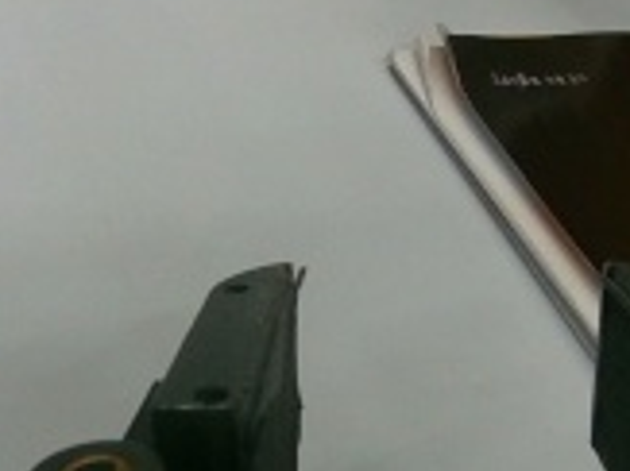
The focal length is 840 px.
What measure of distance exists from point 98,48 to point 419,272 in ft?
0.281

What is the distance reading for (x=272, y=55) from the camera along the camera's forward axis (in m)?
0.202

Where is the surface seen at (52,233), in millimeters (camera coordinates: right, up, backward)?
(-46, 0, -152)

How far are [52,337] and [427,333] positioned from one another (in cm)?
6.6

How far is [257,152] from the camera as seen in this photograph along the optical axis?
0.585 ft

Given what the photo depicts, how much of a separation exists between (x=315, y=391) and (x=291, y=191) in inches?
1.87

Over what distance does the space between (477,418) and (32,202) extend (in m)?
0.089

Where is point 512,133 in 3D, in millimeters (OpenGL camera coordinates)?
(46, 24, -193)

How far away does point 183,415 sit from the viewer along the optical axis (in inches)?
2.82

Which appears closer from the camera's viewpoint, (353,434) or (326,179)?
(353,434)

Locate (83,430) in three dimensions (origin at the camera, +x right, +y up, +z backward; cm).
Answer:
(-3.5, -3.0, -12.8)

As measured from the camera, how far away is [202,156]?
17.4cm

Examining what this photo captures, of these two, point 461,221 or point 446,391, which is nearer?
point 446,391

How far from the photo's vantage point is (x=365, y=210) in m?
0.175

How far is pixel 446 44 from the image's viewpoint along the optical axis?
0.700ft

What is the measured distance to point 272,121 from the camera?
18.6 centimetres

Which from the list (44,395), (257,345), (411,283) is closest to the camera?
(257,345)

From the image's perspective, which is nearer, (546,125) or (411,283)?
(411,283)

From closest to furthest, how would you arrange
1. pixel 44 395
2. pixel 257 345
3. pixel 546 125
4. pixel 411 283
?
1. pixel 257 345
2. pixel 44 395
3. pixel 411 283
4. pixel 546 125

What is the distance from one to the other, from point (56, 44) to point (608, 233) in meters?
0.126

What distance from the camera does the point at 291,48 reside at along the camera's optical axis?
0.205m

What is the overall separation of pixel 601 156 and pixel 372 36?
0.065m

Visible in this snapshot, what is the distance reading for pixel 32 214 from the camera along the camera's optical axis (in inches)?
6.06
